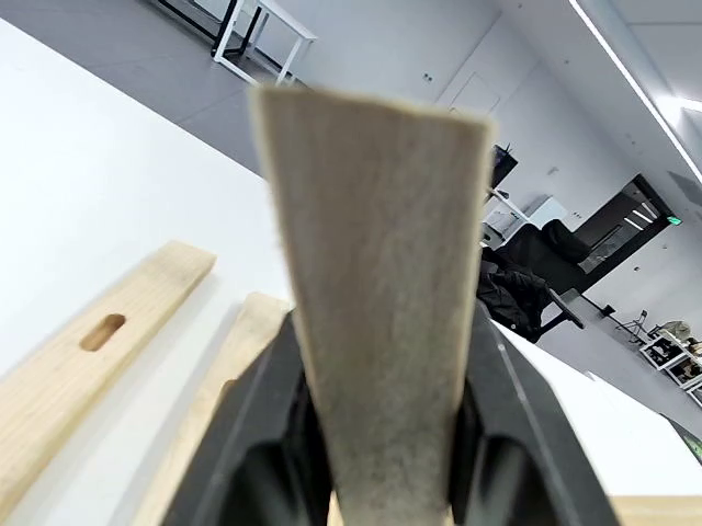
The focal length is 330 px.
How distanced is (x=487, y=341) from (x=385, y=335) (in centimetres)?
2.3

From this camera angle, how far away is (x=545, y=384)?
57 millimetres

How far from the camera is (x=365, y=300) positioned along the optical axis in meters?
0.051

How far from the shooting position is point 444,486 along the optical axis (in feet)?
0.201

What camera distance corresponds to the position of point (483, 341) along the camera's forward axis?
64 mm

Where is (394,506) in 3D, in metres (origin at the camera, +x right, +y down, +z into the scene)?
(0.006, 0.044, 0.064)

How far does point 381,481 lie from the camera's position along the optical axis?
61 mm

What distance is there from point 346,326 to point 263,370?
0.061ft

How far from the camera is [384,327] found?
0.052 metres

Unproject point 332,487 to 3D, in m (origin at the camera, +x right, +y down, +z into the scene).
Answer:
(-0.006, 0.039, 0.062)

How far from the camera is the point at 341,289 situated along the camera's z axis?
0.051 meters

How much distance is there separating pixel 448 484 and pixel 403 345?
30 millimetres

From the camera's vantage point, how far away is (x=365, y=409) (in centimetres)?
5.6

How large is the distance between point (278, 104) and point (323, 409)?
1.82 inches

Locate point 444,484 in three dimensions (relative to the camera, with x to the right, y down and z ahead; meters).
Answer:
(0.015, 0.038, 0.061)

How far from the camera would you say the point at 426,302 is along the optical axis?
5.1 centimetres

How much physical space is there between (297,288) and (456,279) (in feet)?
0.081

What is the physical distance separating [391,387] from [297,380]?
0.016 meters
